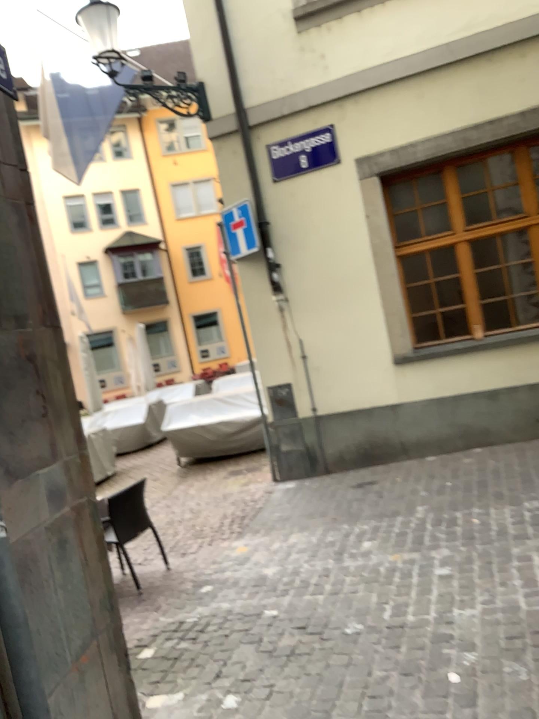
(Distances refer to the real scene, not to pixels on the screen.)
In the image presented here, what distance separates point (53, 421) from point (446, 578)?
2.44m

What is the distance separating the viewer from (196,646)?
3.45 metres

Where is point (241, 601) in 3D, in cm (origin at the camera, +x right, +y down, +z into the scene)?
(-19, 158, 393)

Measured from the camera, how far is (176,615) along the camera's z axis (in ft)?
13.1

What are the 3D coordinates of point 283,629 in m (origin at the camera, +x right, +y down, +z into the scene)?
(0.07, 1.52, 3.38)

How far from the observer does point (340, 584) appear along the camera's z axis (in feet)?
12.5

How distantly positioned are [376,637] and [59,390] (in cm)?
198

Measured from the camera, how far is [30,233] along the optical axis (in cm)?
243

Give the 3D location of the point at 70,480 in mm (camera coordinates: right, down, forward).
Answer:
(-792, 486, 2395)

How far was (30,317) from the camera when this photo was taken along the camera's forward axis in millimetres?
2352

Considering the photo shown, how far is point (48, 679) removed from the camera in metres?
2.03

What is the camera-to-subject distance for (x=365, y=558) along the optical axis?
13.6 feet

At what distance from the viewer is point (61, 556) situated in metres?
2.26

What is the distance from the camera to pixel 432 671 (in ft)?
8.72
